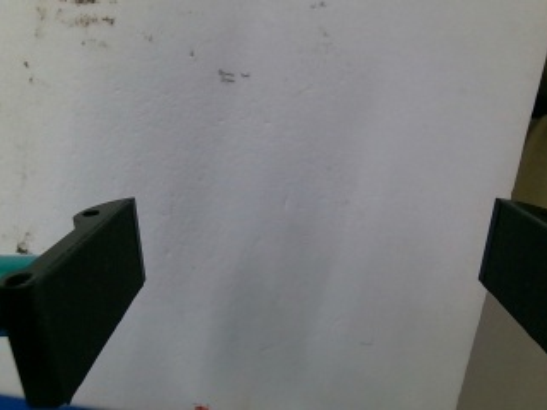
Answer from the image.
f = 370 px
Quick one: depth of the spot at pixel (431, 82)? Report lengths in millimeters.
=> It's 192 millimeters away.
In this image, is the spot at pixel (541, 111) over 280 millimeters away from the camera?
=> yes
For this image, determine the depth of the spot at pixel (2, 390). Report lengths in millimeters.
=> Looks like 213 millimeters.
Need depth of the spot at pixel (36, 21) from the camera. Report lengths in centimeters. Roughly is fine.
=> About 19 centimeters.
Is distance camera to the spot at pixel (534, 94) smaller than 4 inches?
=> no
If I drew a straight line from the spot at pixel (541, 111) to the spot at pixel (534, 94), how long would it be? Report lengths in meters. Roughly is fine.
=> Around 0.25 meters, point to point.
